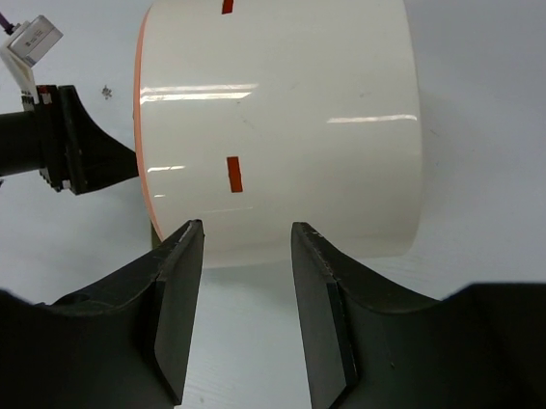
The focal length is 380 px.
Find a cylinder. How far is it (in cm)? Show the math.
Location: (278, 119)
Edge pixels: (135, 124), (417, 107)
Apparent size = sqrt((417 - 135)^2 + (124 - 107)^2) = 283 px
Real size ≈ 16.4 cm
Depth = focal length * real size / apparent size = 380 * 16.4 / 283 = 22.0 cm
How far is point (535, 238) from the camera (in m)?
0.398
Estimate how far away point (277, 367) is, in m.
0.429
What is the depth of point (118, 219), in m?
0.505
